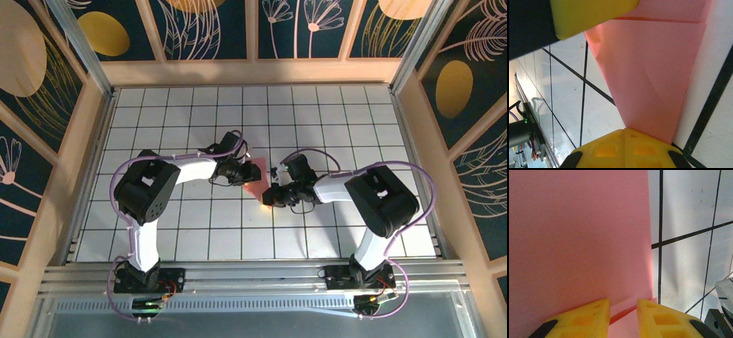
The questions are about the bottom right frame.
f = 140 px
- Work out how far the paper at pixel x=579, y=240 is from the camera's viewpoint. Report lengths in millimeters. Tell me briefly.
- The camera is separated from the paper at pixel x=579, y=240 by 72 mm.
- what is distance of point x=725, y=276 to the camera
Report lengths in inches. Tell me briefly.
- The camera is separated from point x=725, y=276 by 9.5 in.
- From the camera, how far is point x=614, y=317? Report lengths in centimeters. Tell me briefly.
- Looking through the camera, point x=614, y=317 is about 9.9 cm away.
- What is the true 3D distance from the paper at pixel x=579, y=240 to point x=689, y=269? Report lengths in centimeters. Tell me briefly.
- distance from the paper at pixel x=579, y=240 to point x=689, y=269 is roughly 13.2 cm
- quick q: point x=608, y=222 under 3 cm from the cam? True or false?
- false
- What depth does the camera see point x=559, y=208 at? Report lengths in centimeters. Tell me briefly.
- In this image, the depth of point x=559, y=208 is roughly 6.4 cm.
